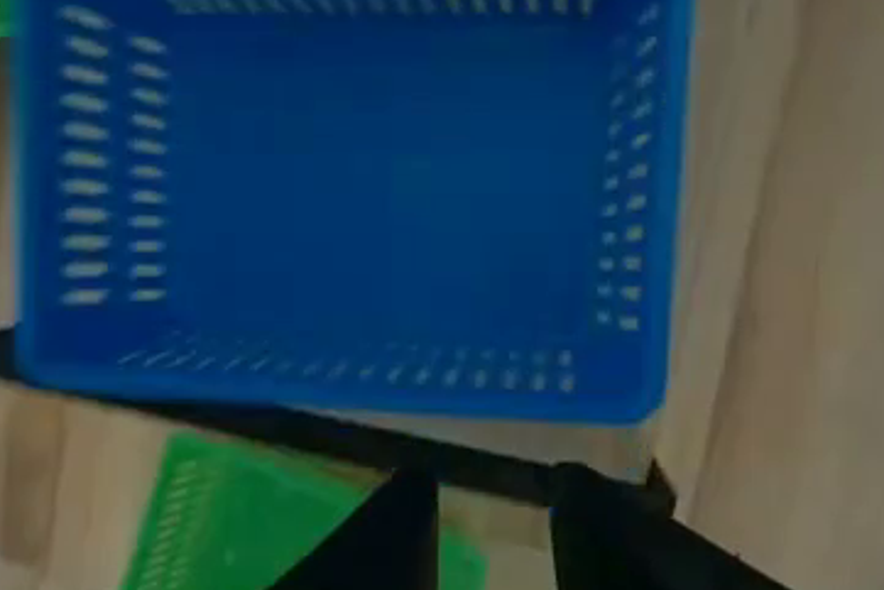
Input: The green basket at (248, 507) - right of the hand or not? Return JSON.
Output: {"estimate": false}
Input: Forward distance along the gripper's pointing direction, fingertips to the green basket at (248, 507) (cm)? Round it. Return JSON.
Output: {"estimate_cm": 25}
